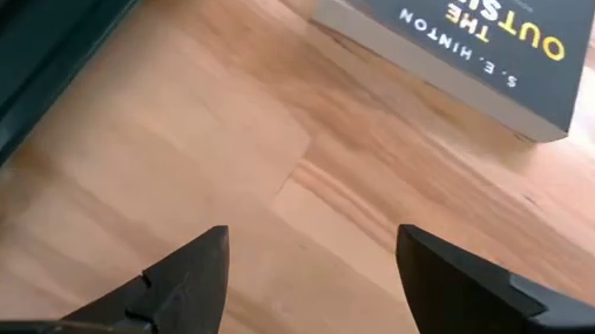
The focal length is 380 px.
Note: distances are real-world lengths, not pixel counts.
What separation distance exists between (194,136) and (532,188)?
0.584 feet

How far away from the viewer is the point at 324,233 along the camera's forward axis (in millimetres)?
173

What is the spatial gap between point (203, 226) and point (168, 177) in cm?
2.6

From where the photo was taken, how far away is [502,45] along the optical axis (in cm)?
19.9

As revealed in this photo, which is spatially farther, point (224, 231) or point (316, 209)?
point (316, 209)

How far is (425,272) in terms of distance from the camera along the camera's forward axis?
0.294 ft

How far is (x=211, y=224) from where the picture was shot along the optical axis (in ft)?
0.525

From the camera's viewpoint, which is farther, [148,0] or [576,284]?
[576,284]

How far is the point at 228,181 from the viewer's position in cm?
16.6

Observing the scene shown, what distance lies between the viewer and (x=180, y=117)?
6.54 inches

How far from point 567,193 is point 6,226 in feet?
0.886

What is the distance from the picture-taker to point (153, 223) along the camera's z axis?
0.154m

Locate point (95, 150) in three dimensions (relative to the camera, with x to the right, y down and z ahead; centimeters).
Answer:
(-8.3, -0.7, 15.4)

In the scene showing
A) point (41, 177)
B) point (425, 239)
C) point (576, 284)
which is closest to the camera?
point (425, 239)

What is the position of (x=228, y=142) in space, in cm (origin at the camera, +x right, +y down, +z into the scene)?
(-3.1, -1.1, 17.0)

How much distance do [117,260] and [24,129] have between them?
6.0cm

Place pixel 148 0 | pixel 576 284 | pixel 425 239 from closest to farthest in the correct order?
pixel 425 239, pixel 148 0, pixel 576 284

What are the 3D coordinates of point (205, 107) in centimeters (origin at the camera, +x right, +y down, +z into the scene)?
(-4.1, -2.7, 17.0)

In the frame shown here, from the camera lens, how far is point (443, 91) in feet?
0.678

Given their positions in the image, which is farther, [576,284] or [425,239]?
[576,284]

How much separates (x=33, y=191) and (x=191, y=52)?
0.088 metres

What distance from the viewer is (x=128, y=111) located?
16.1 centimetres

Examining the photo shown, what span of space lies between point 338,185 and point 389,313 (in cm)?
6.2
